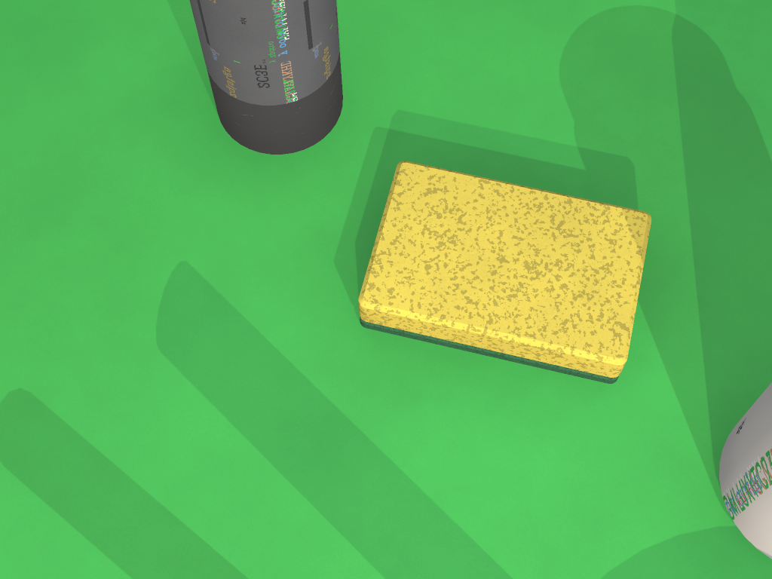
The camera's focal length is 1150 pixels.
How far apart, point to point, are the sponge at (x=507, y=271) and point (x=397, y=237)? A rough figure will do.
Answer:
approx 5 cm
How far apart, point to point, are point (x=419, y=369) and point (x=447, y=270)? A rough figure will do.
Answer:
approx 4 cm
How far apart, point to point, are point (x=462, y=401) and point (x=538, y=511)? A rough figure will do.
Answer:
approx 6 cm
